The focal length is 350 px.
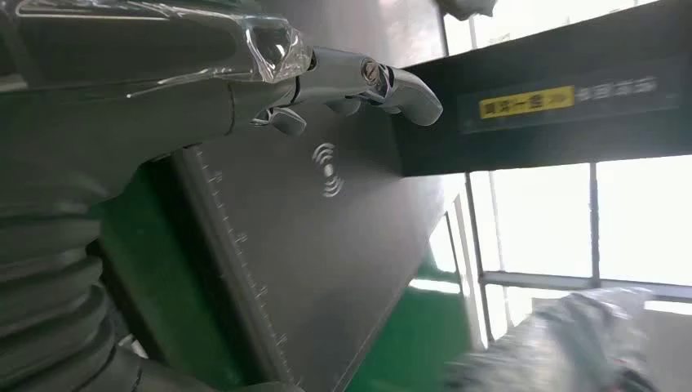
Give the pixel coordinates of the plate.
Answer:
[326, 238]

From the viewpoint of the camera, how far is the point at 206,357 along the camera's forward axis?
0.23m

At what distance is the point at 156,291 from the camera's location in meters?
0.21
